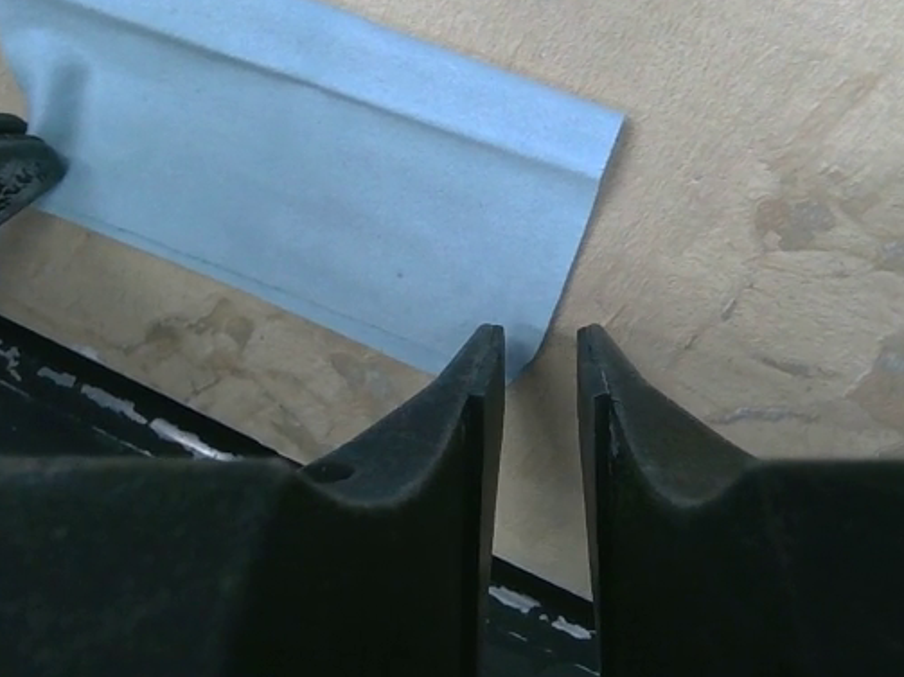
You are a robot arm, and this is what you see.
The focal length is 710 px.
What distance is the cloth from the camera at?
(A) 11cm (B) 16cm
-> B
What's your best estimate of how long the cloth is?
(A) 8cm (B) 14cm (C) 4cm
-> B
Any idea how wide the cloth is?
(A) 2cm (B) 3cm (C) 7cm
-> C
